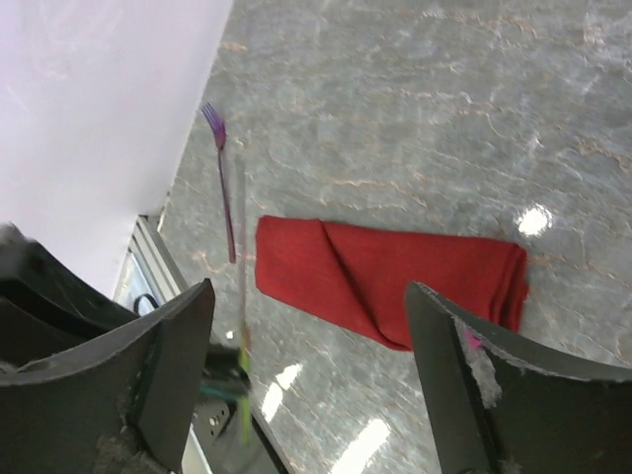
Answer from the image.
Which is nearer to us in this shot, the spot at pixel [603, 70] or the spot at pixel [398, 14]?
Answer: Closer: the spot at pixel [603, 70]
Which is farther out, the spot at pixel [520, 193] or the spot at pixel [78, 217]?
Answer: My answer is the spot at pixel [78, 217].
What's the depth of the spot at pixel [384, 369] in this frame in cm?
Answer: Roughly 32.0 centimetres from the viewpoint.
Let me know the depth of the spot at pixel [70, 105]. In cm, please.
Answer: Roughly 54.2 centimetres.
